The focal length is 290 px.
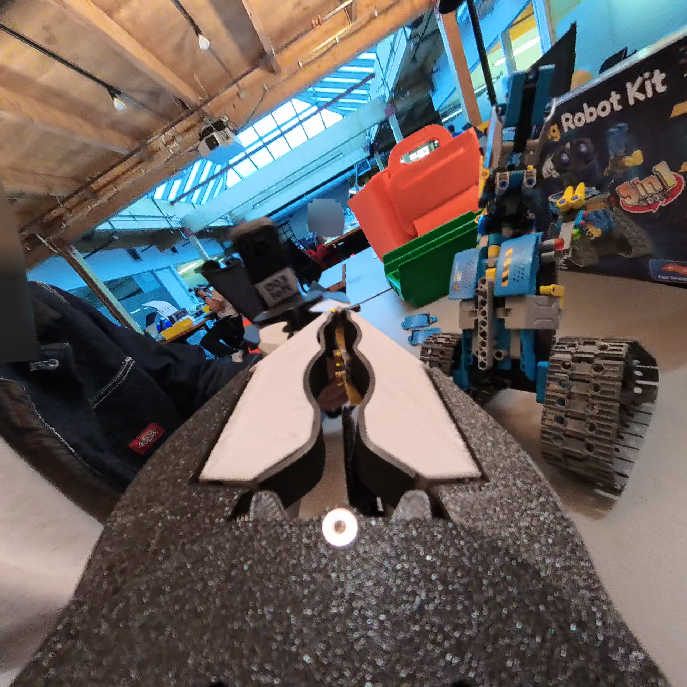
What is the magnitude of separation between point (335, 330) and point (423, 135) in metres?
0.789

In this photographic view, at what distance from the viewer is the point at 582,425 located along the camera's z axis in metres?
0.180

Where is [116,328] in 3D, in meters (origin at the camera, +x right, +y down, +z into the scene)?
(-0.336, -0.022, 0.426)

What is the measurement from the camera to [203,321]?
3385 mm

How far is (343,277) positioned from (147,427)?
3.761ft

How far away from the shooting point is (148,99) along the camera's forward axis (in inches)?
151.01

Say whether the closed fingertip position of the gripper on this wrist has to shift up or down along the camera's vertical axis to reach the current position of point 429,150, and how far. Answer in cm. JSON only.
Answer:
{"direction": "up", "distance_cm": 50.4}

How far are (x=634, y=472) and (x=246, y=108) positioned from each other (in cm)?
587.9

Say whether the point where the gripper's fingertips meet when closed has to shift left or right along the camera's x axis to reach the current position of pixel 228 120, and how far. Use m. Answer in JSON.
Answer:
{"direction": "left", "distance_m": 1.764}

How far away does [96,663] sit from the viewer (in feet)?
0.124

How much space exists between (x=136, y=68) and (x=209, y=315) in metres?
2.926

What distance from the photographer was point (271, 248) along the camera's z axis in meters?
0.273

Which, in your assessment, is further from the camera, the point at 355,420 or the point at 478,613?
the point at 355,420

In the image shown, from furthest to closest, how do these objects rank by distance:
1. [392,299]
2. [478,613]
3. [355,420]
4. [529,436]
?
[392,299], [529,436], [355,420], [478,613]

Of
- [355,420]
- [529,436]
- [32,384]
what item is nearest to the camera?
[355,420]

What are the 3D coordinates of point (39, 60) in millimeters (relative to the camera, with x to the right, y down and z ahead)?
(-2865, -2670, 2717)

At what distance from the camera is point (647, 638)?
0.435 feet

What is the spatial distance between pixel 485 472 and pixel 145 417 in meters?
0.443

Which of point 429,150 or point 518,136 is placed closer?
point 518,136

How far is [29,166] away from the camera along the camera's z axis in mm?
3662

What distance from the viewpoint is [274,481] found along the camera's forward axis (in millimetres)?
65

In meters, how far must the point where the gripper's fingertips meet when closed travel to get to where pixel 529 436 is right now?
0.207

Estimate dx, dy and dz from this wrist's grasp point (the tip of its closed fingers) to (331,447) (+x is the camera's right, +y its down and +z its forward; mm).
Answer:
(-14, 143, 201)

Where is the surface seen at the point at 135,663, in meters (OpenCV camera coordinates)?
(-0.027, 0.042, 0.038)

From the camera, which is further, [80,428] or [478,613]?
[80,428]

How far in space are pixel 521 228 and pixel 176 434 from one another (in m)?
0.268

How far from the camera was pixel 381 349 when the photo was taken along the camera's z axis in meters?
0.104
